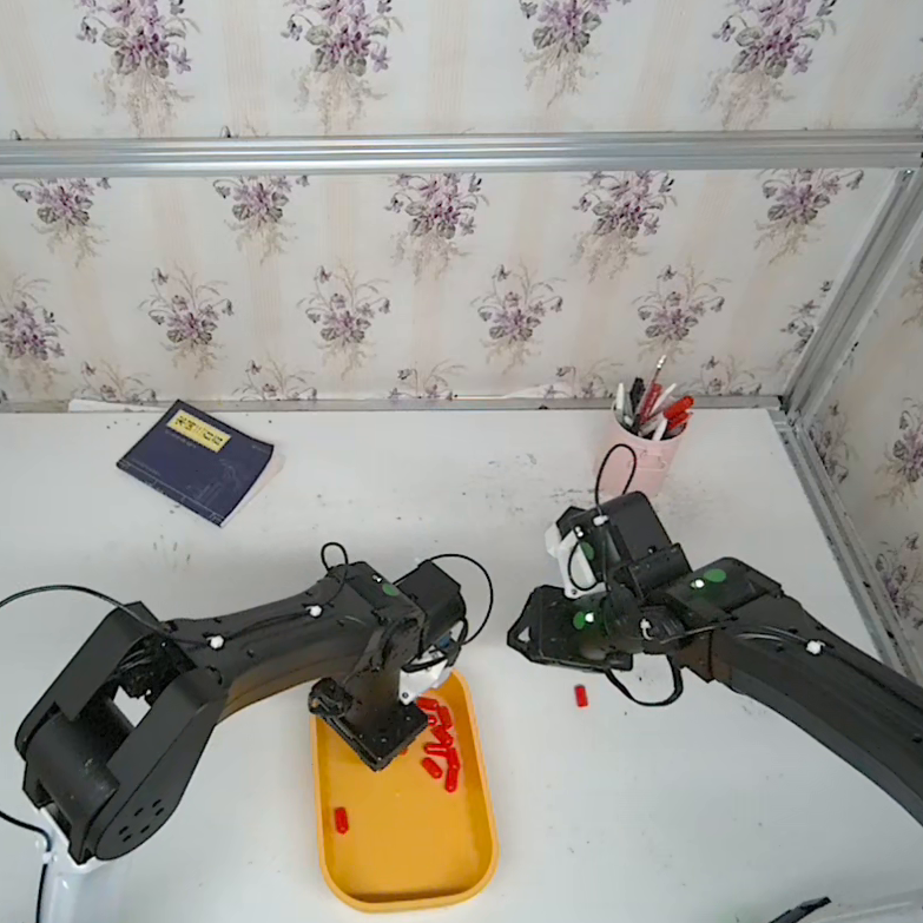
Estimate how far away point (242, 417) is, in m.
1.217
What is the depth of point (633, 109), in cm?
96.4
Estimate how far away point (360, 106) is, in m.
0.954
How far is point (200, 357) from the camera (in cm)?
121.2
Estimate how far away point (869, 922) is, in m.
0.563
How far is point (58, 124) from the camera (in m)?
0.959
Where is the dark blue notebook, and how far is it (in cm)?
(216, 468), 114.3 cm
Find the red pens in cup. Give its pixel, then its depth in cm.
(651, 407), 108.6 cm
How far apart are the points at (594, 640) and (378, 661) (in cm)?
18.8
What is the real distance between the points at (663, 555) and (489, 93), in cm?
56.8
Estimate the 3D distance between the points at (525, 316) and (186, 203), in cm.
46.7
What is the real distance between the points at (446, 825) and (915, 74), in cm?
93.4
